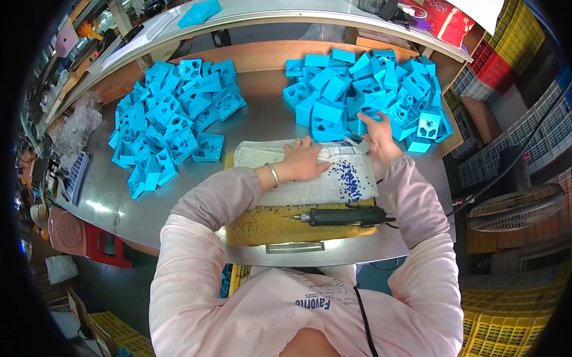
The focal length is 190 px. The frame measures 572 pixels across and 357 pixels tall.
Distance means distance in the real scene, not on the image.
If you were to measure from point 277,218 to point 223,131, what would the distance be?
0.333 metres

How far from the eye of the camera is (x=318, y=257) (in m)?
0.430

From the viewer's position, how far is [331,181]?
0.448 meters

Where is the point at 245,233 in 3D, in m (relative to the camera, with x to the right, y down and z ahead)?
(-0.100, 0.132, 0.434)

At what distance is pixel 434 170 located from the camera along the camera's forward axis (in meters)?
0.485

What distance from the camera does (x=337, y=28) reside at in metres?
0.537

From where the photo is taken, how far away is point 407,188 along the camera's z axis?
29.5cm

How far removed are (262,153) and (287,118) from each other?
0.226 m

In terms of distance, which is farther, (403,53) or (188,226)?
(403,53)

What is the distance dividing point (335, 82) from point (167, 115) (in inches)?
21.53

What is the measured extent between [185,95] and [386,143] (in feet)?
2.091

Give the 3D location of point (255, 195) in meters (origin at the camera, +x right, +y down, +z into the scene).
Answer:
(-0.056, 0.032, 0.346)

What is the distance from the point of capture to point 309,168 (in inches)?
16.36

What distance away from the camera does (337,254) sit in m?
0.428

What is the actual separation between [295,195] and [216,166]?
25.3 centimetres

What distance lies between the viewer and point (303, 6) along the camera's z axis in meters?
0.286

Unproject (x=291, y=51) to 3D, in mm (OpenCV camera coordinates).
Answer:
(10, -456, 564)

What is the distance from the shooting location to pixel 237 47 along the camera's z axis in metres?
0.541

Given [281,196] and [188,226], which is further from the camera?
[281,196]

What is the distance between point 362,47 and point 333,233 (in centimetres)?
61.8
